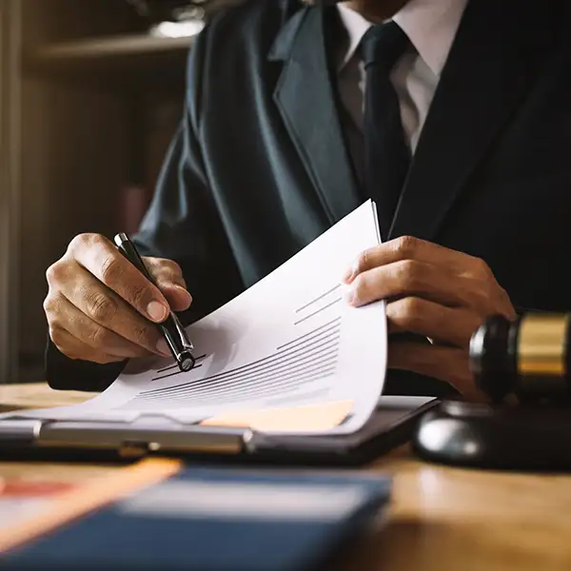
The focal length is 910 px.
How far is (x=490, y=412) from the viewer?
53 cm

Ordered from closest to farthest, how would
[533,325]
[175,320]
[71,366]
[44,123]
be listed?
1. [533,325]
2. [175,320]
3. [71,366]
4. [44,123]

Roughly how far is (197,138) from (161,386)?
72cm

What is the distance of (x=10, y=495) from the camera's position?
414 mm

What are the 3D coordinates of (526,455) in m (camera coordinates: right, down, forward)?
(0.14, 0.10, 0.52)

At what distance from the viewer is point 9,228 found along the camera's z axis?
2.10 m

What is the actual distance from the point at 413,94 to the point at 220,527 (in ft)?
3.31

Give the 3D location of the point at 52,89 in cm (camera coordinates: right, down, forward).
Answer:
(-56, -47, 219)

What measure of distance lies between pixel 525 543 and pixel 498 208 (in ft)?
2.75

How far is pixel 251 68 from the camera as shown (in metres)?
1.42

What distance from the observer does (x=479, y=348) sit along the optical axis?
0.55 m

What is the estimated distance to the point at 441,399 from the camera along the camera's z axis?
2.53 feet

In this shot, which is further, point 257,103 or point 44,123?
point 44,123

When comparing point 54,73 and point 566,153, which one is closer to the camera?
point 566,153

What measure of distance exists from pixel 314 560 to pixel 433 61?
1.05 metres

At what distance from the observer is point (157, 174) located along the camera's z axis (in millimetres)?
2252

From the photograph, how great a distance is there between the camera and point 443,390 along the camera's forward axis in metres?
1.10

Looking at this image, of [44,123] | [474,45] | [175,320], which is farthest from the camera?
[44,123]

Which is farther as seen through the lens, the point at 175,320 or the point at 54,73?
the point at 54,73

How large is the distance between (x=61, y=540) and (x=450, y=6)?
3.64 ft

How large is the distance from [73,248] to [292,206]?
40 cm

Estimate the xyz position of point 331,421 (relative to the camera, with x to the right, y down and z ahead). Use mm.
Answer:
(28, 83, 562)

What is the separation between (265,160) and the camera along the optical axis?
1359mm
